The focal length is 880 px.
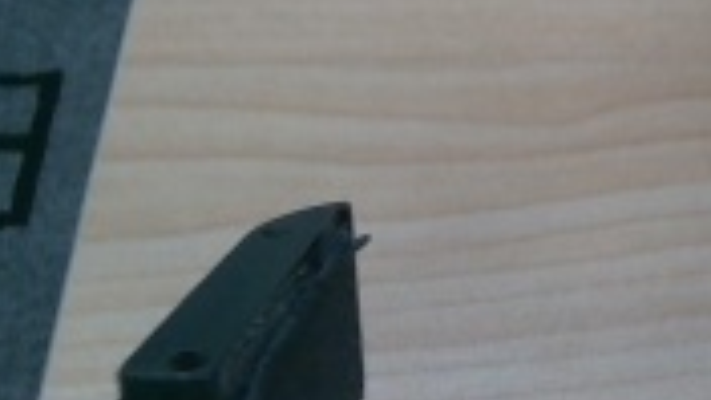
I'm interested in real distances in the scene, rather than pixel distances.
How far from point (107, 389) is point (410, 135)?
0.08 metres

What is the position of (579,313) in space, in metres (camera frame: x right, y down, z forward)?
(0.043, 0.022, 0.165)

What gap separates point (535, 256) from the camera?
173mm

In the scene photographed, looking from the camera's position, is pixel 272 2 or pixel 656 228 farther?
pixel 272 2

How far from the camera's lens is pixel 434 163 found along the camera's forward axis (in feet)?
0.62

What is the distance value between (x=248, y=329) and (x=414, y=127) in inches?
4.83

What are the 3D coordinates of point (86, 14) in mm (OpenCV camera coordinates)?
(-262, -188, 968)

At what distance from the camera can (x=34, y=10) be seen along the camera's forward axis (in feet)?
3.21

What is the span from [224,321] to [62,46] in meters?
0.92

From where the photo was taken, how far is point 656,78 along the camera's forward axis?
0.19 metres

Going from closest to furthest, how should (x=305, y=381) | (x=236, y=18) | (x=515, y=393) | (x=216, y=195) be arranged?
(x=305, y=381), (x=515, y=393), (x=216, y=195), (x=236, y=18)

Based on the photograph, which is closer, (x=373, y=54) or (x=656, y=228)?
(x=656, y=228)

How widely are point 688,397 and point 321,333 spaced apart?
0.307 ft

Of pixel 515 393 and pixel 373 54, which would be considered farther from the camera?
pixel 373 54

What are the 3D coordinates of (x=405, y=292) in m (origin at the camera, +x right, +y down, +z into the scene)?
(0.010, 0.018, 0.172)

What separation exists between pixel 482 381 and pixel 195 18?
0.372ft

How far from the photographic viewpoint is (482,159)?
18.7 cm

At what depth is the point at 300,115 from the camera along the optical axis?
0.20 metres

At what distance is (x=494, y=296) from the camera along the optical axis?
16.9cm

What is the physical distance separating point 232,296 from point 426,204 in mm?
105

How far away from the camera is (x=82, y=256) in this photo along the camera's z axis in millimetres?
188

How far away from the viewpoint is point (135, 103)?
0.683 ft

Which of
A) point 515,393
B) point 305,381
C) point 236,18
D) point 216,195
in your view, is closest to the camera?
point 305,381
